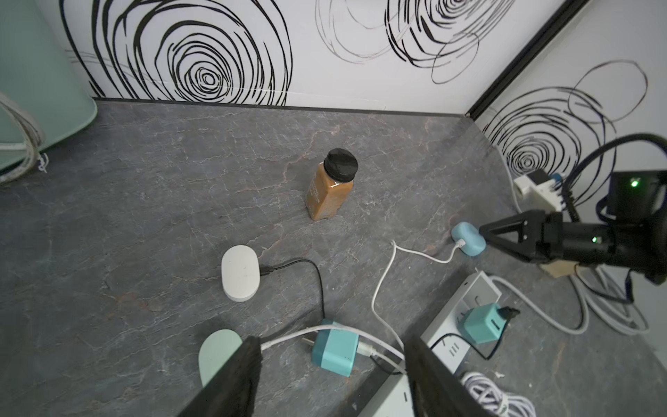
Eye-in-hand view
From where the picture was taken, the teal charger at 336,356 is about 24.9 cm away.
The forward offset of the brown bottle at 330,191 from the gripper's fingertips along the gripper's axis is 21.6 cm.
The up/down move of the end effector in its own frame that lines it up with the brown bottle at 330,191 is 2.7 cm down.
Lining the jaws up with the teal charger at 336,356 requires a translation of 0.5 cm right and 15.4 cm down.
